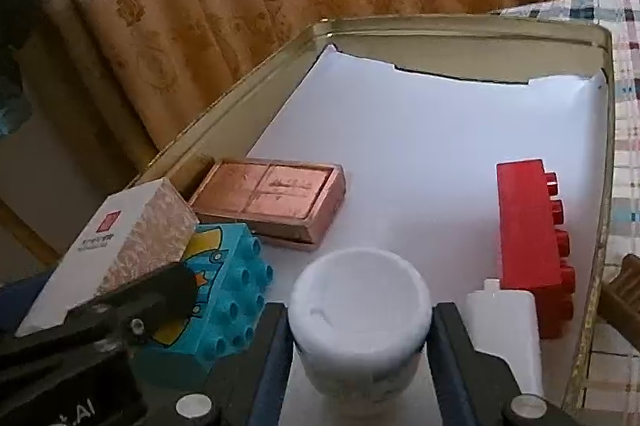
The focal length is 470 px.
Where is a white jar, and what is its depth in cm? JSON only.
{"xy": [361, 330], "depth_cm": 10.0}
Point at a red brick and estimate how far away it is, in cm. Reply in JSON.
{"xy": [536, 246], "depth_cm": 14.4}
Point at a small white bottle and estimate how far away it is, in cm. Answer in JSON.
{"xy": [505, 330], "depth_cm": 11.5}
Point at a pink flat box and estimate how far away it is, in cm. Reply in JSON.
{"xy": [271, 196], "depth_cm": 21.9}
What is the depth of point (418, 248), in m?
0.195
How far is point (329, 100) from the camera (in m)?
0.293
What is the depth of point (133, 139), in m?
1.069
